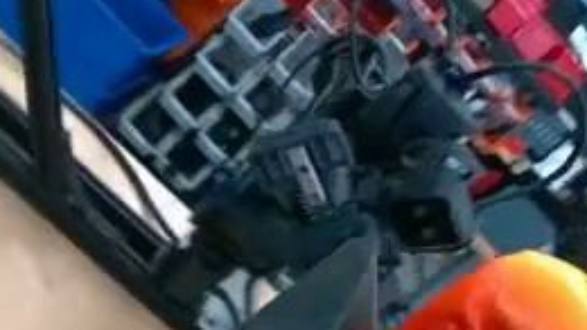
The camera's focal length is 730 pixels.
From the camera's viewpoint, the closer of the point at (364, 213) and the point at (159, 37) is the point at (364, 213).
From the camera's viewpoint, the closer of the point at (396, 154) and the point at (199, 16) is the point at (396, 154).
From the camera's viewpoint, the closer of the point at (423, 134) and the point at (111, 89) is the point at (423, 134).
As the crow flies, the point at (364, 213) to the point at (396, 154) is 5 centimetres.
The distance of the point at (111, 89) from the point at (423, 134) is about 188 centimetres.
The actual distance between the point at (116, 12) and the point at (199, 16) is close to 29 centimetres.
